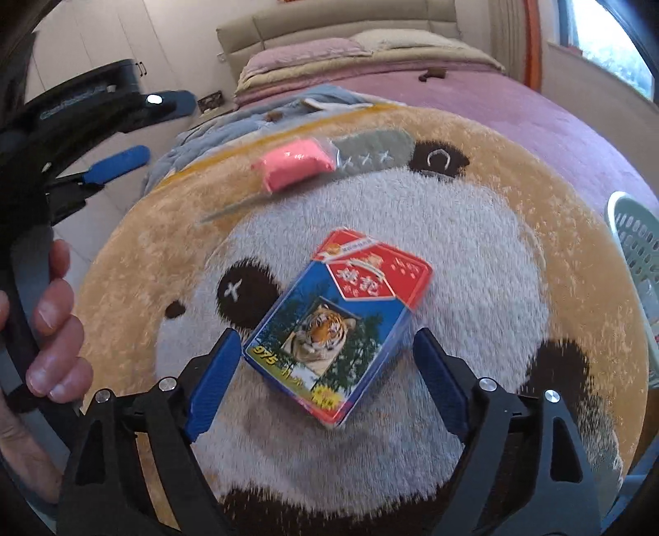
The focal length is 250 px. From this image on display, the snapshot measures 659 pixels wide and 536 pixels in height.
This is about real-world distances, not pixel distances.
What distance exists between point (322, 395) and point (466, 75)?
1.607m

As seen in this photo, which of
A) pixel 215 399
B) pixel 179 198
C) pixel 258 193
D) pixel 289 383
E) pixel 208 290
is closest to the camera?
pixel 215 399

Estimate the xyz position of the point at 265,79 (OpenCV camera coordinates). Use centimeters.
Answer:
(-34.0, -100.4, 104.8)

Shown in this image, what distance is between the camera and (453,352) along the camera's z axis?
10.7cm

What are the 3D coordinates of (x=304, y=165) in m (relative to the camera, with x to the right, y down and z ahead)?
(-0.020, -0.080, 0.186)

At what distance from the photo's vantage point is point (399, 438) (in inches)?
3.64

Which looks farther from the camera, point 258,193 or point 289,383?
point 258,193

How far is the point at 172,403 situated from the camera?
6.1 centimetres

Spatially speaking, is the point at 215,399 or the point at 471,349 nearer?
the point at 215,399

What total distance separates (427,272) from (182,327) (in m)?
0.157

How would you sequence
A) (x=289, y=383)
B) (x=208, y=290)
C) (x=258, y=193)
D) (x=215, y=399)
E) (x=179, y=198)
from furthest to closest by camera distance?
(x=179, y=198), (x=258, y=193), (x=208, y=290), (x=289, y=383), (x=215, y=399)

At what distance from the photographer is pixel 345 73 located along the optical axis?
1069 millimetres

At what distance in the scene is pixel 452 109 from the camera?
652 millimetres

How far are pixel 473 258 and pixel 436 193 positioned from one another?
57 millimetres

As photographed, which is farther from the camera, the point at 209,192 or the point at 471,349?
the point at 209,192

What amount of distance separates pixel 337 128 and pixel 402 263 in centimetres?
18.5

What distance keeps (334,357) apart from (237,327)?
0.069m

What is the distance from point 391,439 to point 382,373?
33 mm

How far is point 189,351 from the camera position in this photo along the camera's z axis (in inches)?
5.51

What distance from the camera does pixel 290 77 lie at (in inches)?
41.45

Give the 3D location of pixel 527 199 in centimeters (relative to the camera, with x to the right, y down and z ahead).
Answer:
(14.6, -5.1, 14.1)

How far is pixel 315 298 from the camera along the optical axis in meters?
0.119

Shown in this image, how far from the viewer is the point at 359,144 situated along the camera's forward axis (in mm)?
209
